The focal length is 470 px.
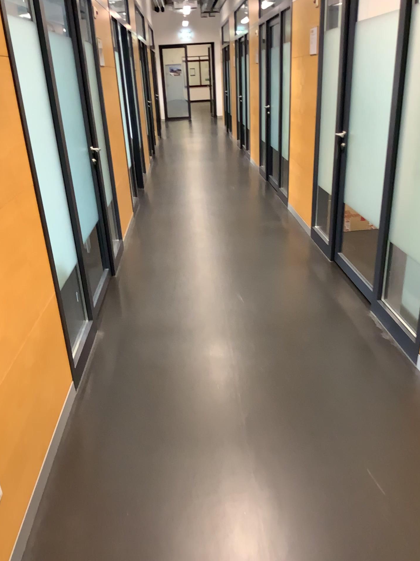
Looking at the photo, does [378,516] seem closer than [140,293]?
Yes

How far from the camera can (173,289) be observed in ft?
11.7

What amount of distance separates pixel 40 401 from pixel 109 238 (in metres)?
2.29

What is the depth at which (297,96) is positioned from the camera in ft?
15.2

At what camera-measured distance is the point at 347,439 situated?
203 centimetres

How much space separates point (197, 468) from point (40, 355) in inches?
31.1

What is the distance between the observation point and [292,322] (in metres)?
3.01

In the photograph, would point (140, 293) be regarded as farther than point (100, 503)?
Yes

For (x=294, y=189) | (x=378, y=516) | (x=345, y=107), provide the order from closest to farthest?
(x=378, y=516)
(x=345, y=107)
(x=294, y=189)

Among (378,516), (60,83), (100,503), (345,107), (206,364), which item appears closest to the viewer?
(378,516)

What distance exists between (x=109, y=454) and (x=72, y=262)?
3.45 feet

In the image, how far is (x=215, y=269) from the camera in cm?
388

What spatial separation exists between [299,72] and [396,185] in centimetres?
247

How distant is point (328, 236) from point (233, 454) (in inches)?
100

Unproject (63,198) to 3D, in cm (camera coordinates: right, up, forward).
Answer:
(-76, 43, 243)

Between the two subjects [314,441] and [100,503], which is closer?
[100,503]

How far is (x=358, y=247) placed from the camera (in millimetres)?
3857

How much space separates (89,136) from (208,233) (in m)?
1.62

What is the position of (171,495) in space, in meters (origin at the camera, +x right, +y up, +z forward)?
(-0.15, -0.82, 1.81)

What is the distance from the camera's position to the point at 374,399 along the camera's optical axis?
7.41 feet

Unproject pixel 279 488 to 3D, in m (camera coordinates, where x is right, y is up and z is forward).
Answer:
(0.27, -0.80, 1.81)

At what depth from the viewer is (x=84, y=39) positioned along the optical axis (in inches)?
128

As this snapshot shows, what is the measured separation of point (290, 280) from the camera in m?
3.62
